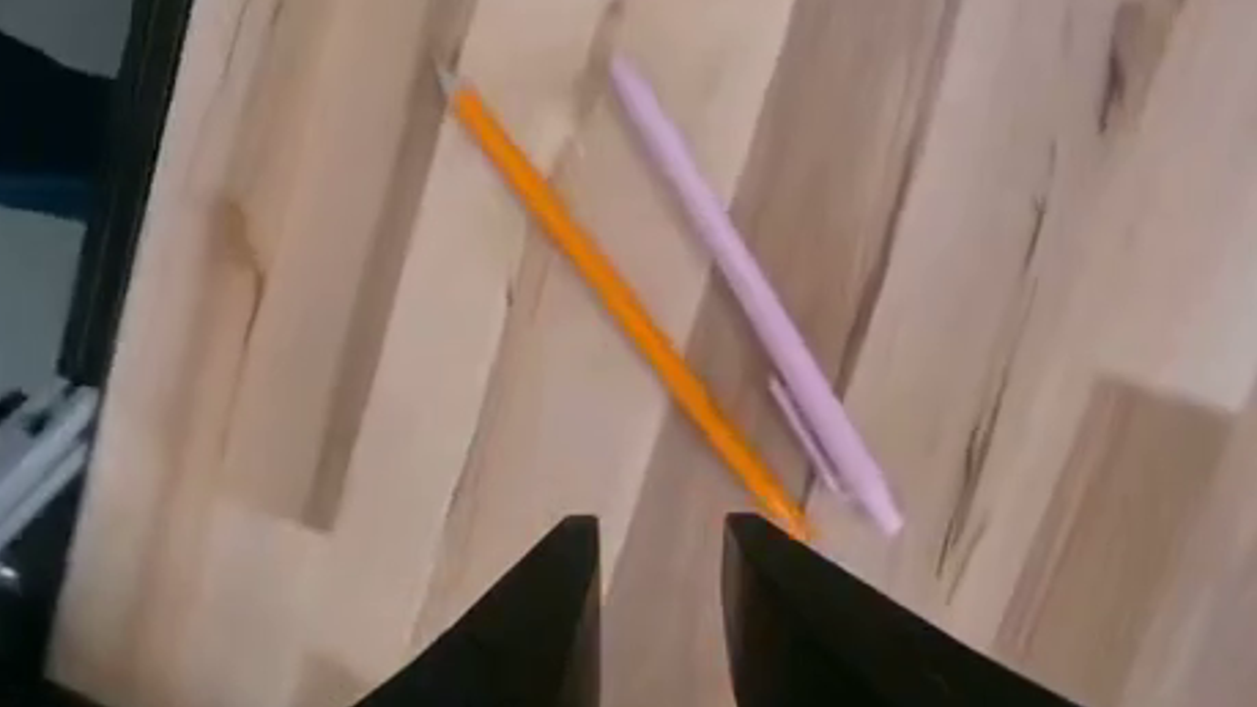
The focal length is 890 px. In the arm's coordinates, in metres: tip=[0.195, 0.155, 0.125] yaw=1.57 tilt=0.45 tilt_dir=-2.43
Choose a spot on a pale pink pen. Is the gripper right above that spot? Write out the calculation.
Pale pink pen: at (803, 395)
Going straight down, the gripper lands at: (778, 461)
Error right in the picture ≈ 0.007 m
Error up in the picture ≈ 0.018 m
Picture right, in the arm's axes = (cos(yaw), sin(yaw)) = (cos(1.57), sin(1.57)) = (0.001, 1.000)
Picture up, in the arm's axes = (-sin(yaw), cos(yaw)) = (-1.000, 0.001)
Move = error right × picture right + error up × picture up = 0.007 × (0.001, 1.000) + 0.018 × (-1.000, 0.001) = (-0.018, 0.007) m
New position = tip + move = (0.195, 0.155) + (-0.018, 0.007) = (0.177, 0.162) m
Distance to move = √((-0.018)² + 0.007²) = 0.019 m
Lined up (within 0.02 m)? 0.019 < 0.02, so yes
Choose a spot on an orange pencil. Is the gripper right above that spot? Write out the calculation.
Orange pencil: at (475, 119)
Going straight down, the gripper lands at: (778, 461)
Error right in the picture ≈ -0.085 m
Error up in the picture ≈ 0.096 m
Picture right, in the arm's axes = (cos(yaw), sin(yaw)) = (cos(1.57), sin(1.57)) = (0.001, 1.000)
Picture up, in the arm's axes = (-sin(yaw), cos(yaw)) = (-1.000, 0.001)
Move = error right × picture right + error up × picture up = -0.085 × (0.001, 1.000) + 0.096 × (-1.000, 0.001) = (-0.096, -0.085) m
New position = tip + move = (0.195, 0.155) + (-0.096, -0.085) = (0.099, 0.070) m
Distance to move = √((-0.096)² + (-0.085)²) = 0.128 m
Lined up (within 0.02 m)? 0.128 ≥ 0.02, so no
